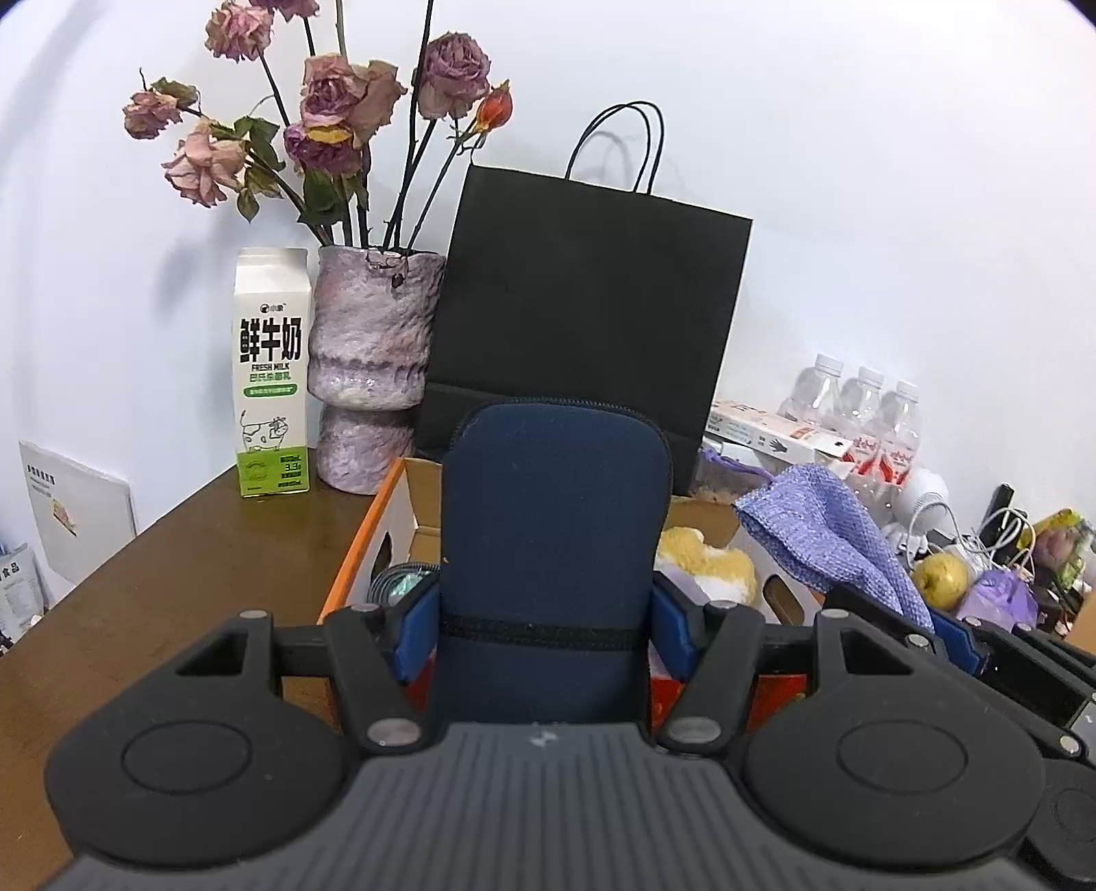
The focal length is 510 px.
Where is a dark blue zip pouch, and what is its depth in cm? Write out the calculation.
Location: (552, 521)
Edge pixels: (443, 559), (651, 573)
Apparent span = sqrt((651 - 443)^2 + (573 - 559)^2) = 208 px
Physical span ≈ 5.8 cm
Distance = focal length * physical span / apparent span = 510 * 5.8 / 208 = 14.2 cm
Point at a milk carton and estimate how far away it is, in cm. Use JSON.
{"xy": [271, 374], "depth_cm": 41.0}
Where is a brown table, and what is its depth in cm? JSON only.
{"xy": [172, 569], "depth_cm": 31.4}
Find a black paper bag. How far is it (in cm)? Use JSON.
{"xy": [583, 323], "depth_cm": 42.2}
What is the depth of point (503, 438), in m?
0.142
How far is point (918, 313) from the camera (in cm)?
48.4
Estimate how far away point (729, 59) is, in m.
0.409
